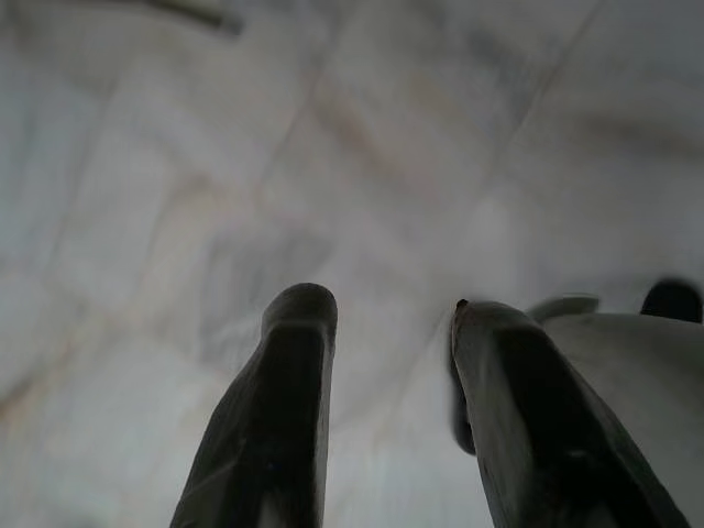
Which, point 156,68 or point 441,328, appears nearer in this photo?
point 441,328

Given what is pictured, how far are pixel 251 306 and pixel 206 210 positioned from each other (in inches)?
6.28

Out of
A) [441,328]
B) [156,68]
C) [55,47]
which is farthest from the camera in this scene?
[55,47]

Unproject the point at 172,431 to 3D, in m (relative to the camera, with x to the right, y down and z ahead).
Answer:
(-0.278, 0.254, 0.683)

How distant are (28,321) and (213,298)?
1.111ft

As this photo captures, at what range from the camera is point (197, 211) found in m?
0.673

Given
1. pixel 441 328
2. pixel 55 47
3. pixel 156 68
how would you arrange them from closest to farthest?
pixel 441 328 → pixel 156 68 → pixel 55 47

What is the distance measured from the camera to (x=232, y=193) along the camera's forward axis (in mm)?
663

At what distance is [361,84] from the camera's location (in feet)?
2.078

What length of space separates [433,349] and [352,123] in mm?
339

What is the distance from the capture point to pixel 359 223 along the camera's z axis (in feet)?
2.088

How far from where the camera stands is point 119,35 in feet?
2.720

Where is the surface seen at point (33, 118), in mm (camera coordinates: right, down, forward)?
(-609, -283, 845)

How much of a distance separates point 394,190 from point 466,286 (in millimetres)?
167

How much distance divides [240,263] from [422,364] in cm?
30.2

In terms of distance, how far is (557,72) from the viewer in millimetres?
600

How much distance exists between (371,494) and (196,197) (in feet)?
1.664

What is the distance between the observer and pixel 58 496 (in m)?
0.734

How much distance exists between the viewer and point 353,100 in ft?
2.084

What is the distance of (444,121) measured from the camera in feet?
2.030

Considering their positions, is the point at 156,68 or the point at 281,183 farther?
the point at 156,68

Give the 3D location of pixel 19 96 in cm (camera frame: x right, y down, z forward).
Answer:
(-64.4, -32.9, 85.6)

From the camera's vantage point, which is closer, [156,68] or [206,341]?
[206,341]
